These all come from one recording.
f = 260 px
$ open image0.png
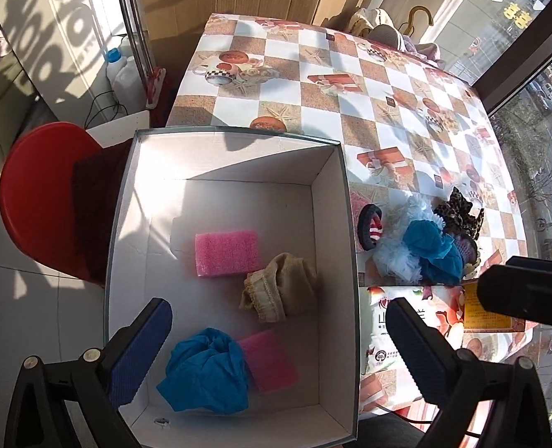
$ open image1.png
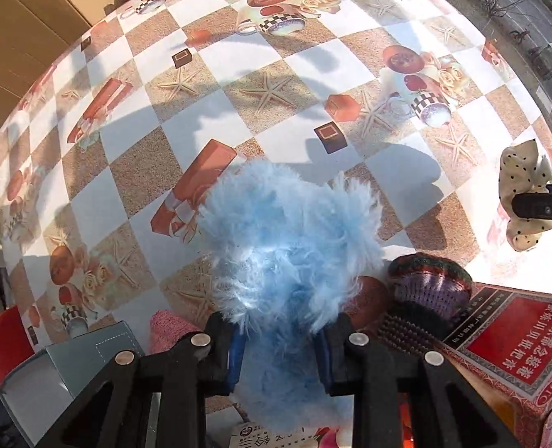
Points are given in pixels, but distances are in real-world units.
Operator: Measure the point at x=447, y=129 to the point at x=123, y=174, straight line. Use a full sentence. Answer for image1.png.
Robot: distance from the point at x=447, y=129 to the point at x=123, y=174 is roughly 311 mm
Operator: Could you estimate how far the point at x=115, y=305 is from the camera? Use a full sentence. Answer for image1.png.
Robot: The z-distance from the camera to the point at x=115, y=305 is 195 mm.
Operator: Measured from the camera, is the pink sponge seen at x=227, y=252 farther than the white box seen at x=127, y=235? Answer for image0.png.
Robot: Yep
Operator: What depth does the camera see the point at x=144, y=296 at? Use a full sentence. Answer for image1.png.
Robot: The photo places the point at x=144, y=296 at a depth of 195 mm.
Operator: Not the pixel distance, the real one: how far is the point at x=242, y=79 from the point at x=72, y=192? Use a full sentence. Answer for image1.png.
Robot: The 3D distance between the point at x=242, y=79 and the point at x=72, y=192 comes to 212 mm.
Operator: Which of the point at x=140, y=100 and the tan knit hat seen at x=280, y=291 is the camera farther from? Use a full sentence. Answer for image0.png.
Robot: Of the point at x=140, y=100 and the tan knit hat seen at x=280, y=291, the one with the larger depth is the point at x=140, y=100.
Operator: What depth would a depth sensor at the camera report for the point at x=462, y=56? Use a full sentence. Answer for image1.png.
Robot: Along the camera's viewing axis, the point at x=462, y=56 is 198 mm out.
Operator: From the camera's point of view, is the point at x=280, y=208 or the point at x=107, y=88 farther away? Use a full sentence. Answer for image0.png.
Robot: From the camera's viewpoint, the farther of the point at x=107, y=88 and the point at x=280, y=208 is the point at x=107, y=88.
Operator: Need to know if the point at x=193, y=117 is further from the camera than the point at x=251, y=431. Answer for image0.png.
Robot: Yep
